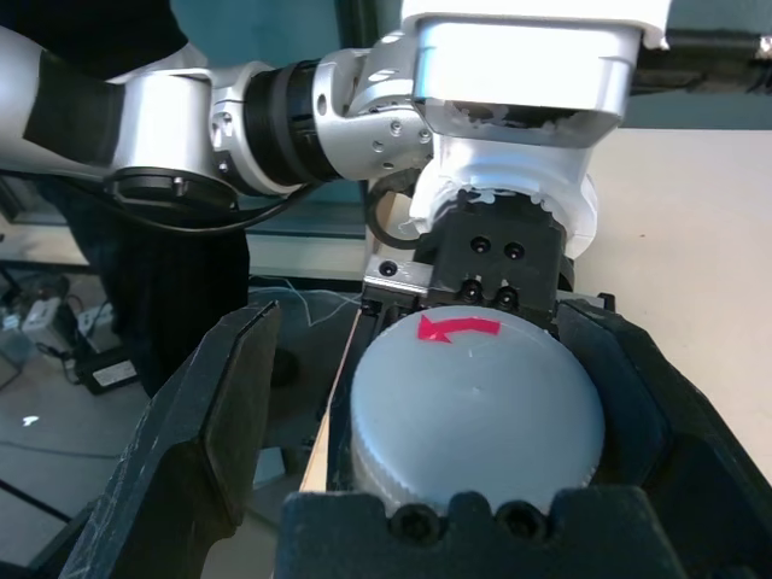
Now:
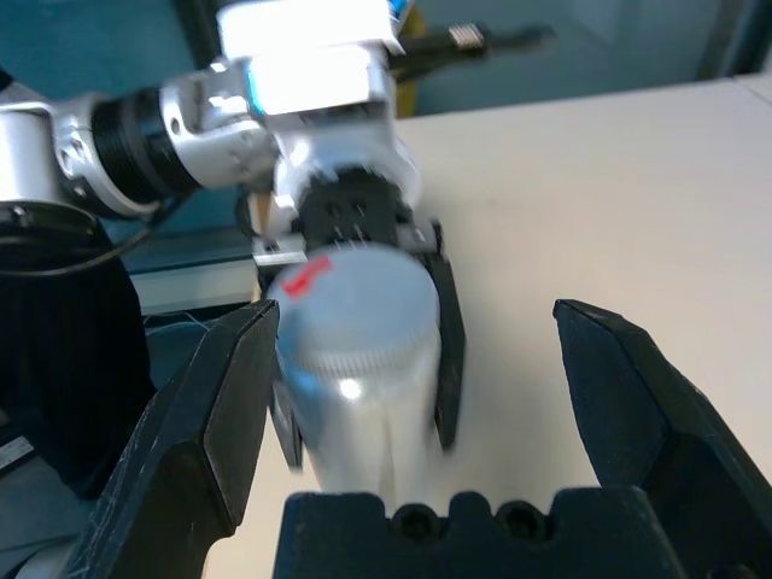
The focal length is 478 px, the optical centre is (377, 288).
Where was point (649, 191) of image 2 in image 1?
out of view
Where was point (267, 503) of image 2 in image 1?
hidden
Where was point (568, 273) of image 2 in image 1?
[728, 345]
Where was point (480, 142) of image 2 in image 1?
[638, 169]
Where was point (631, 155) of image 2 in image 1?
out of view
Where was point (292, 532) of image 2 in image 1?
on the gripper
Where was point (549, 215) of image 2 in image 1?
[712, 270]
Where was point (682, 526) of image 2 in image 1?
on the gripper
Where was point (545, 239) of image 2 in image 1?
[703, 298]
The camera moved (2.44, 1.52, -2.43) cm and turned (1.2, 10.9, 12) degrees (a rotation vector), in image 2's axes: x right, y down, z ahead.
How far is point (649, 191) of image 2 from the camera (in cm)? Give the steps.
Same point in image 1: out of view, so can't triangulate
Estimated depth: about 46.7 cm
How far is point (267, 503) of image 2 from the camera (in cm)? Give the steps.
Same point in image 1: hidden, so can't triangulate
Estimated depth: about 28.1 cm
